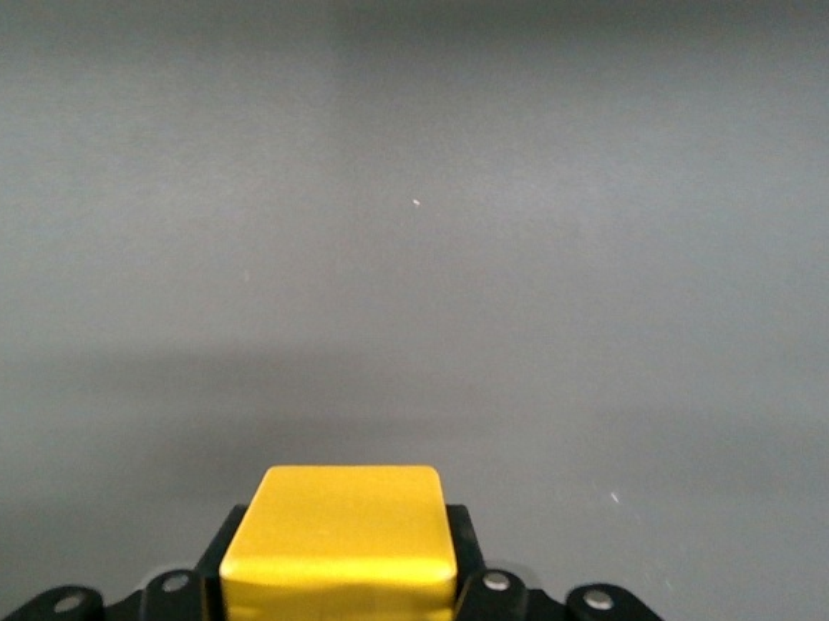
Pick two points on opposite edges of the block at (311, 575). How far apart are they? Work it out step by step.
True size ~ 4.9 cm
Edge pixels: (219, 575), (457, 575)
Size in the image = 457 - 219 = 238 px
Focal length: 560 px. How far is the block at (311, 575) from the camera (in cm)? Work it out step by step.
Distance = focal length * true size / size in the image = 560 * 4.9 / 238 = 11.5 cm
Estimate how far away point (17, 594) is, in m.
0.453
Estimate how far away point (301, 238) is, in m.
0.381
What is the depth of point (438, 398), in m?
0.398
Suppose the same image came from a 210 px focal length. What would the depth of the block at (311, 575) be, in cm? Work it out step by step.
Distance = focal length * true size / size in the image = 210 * 4.9 / 238 = 4.3 cm
